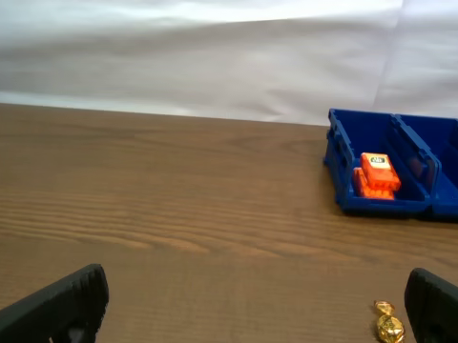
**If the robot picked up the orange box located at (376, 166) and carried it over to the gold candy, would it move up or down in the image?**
down

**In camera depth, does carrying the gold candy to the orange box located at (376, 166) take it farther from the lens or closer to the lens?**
farther

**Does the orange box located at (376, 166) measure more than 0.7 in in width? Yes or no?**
yes

